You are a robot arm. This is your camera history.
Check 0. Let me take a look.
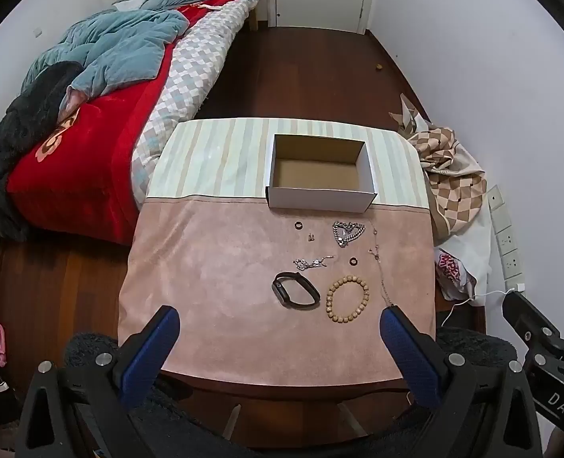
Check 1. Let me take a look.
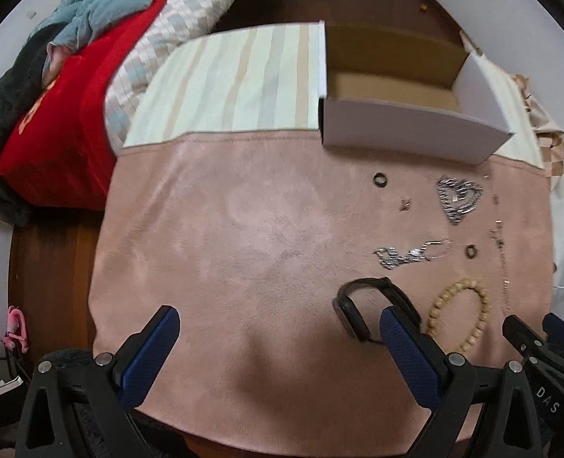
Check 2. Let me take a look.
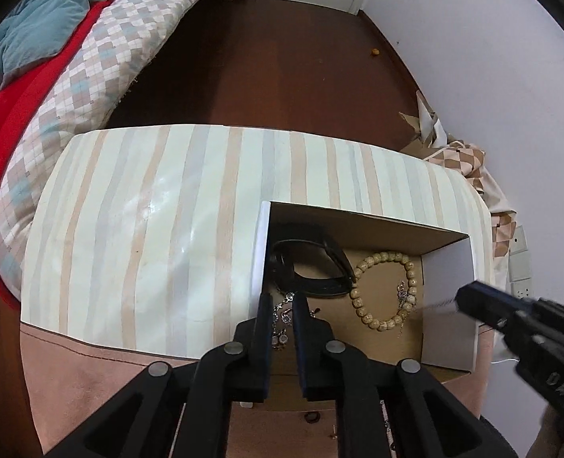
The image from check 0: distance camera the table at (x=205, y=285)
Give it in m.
0.376 meters

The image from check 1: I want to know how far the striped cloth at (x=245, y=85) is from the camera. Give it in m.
0.252 meters

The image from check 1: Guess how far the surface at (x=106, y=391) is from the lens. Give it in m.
0.046 meters

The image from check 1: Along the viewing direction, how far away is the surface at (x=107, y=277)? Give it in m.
0.220 meters

